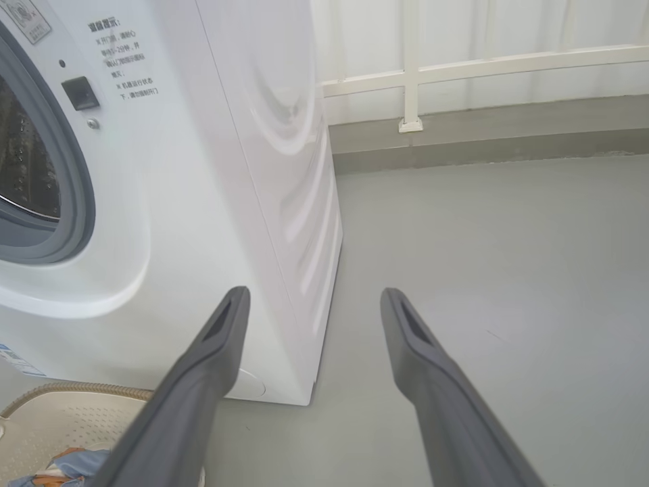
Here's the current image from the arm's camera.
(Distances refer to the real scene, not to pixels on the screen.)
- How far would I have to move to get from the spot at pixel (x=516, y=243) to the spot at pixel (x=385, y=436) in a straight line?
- 49.1 centimeters
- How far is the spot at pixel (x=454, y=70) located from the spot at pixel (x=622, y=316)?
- 76.8 centimeters
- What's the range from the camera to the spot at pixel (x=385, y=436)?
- 44.7 centimeters
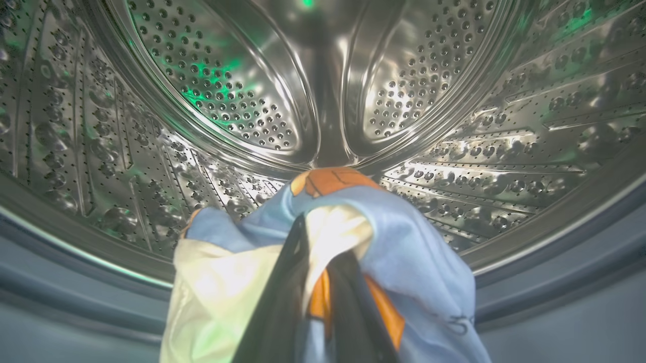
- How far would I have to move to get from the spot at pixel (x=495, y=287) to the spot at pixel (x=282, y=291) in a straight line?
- 12.7 centimeters
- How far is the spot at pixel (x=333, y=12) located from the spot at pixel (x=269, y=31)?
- 7.6 centimeters
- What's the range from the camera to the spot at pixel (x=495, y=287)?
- 13.4 centimeters
